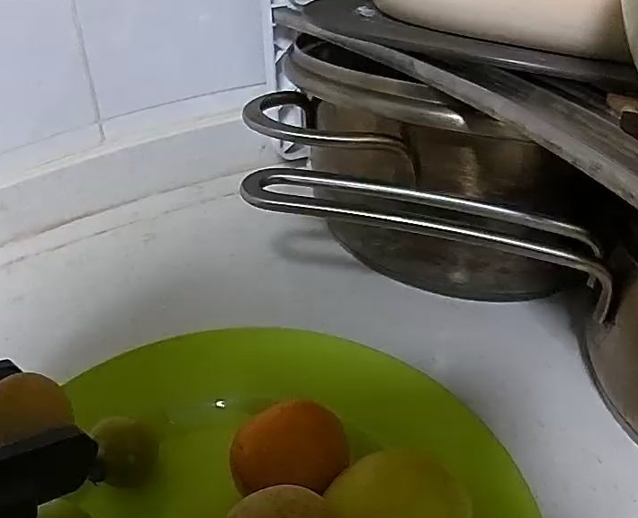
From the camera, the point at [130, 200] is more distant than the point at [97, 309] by 0.09 meters.
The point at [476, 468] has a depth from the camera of 0.19 meters.
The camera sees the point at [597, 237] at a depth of 0.23 meters.
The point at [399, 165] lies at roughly 0.25 meters from the camera.
